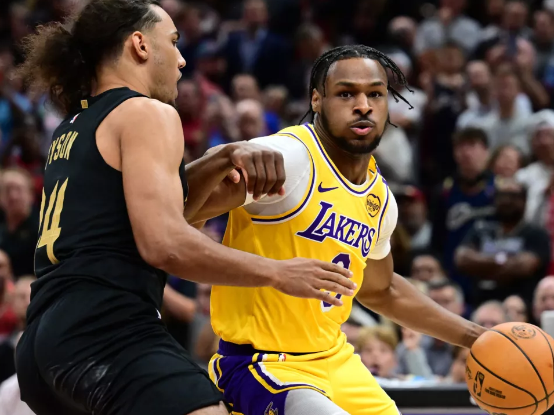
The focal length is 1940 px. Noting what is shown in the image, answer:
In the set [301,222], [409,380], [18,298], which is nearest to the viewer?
[301,222]

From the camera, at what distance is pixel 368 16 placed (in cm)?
2335

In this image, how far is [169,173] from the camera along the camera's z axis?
243 inches

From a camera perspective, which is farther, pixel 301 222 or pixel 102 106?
pixel 301 222

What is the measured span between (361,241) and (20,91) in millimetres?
15714

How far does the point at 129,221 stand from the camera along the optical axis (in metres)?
6.31

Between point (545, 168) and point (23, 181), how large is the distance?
15.9ft

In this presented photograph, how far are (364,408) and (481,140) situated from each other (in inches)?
384

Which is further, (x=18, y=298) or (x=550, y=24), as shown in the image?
(x=550, y=24)

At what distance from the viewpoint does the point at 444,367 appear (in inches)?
579

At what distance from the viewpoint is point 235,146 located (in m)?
7.06

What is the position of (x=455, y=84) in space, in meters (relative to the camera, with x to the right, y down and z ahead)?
(1.84, -1.26, 20.03)

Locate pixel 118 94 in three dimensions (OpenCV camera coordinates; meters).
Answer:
(-0.54, -0.38, 6.57)

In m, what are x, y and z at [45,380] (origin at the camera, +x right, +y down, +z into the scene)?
(-0.75, 0.56, 6.30)

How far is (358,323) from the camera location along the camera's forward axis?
15.5 m

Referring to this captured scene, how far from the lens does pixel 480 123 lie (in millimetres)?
18982

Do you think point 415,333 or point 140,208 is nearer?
point 140,208

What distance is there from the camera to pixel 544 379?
8.00 metres

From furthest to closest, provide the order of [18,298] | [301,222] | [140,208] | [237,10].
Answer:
[237,10]
[18,298]
[301,222]
[140,208]

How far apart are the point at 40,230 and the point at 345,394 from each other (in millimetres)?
1728

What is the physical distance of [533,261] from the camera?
52.3 ft

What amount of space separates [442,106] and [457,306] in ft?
16.2

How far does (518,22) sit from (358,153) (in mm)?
13538
